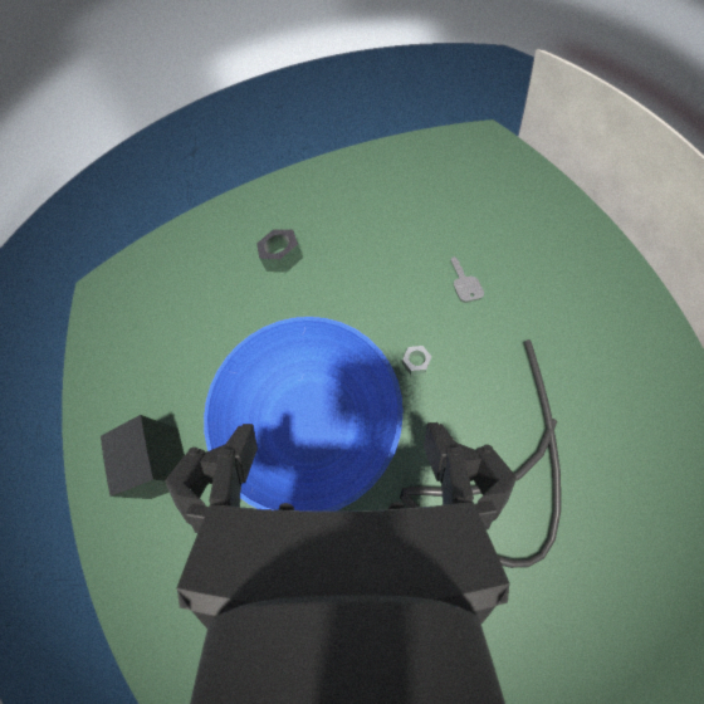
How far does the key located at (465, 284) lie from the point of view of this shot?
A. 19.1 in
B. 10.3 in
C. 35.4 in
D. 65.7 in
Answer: B
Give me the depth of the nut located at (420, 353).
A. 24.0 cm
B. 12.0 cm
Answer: A
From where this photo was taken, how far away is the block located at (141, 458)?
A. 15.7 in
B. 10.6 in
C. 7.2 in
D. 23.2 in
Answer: C
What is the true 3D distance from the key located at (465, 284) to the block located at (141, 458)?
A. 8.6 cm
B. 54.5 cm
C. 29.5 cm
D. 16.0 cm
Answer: C
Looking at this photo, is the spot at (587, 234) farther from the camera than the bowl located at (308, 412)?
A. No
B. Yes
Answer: B
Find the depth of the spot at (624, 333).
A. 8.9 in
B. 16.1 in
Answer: A
